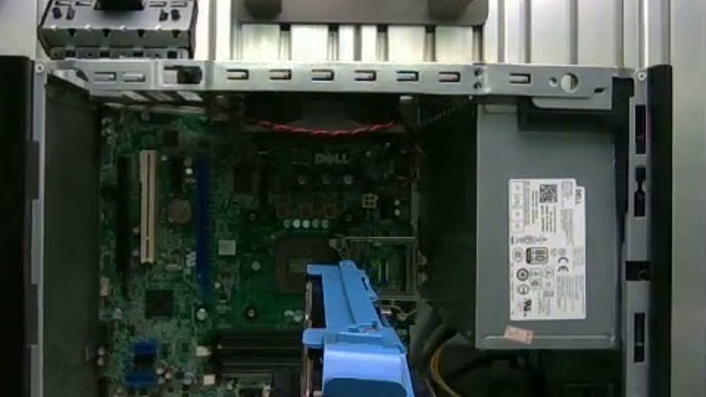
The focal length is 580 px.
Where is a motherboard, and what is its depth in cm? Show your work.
Position in the image: (218, 210)
Edge pixels: (102, 262), (418, 267)
Size in pixels = √((418 − 102)² + (267 − 262)²) = 316 px
True size ≈ 24.4 cm
Depth = focal length × true size ÷ size in pixels = 580 × 24.4 ÷ 316 = 44.8 cm
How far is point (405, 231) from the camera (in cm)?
45.5
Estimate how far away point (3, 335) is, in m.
0.296
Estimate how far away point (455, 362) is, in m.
0.466
